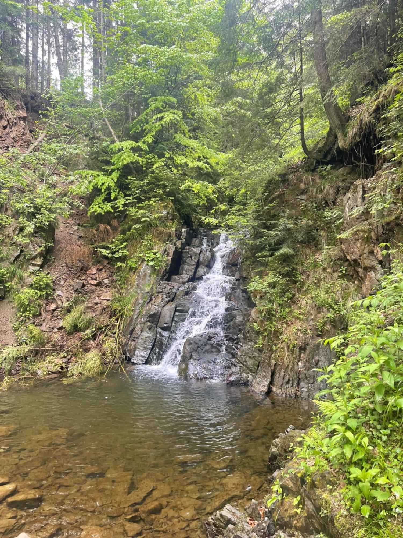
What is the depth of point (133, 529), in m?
3.271
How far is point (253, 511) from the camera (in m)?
3.240
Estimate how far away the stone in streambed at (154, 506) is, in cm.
360.4
